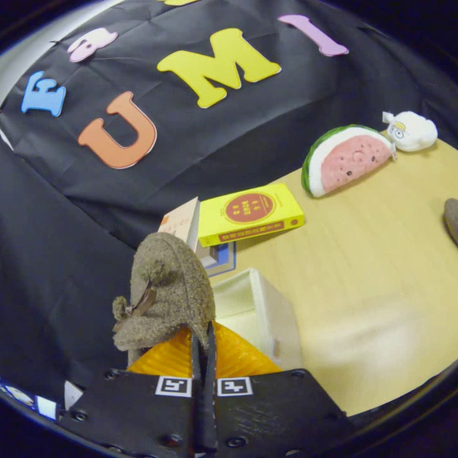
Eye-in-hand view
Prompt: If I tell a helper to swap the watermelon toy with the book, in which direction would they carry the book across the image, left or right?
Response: right

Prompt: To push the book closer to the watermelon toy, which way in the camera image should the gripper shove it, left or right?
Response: right

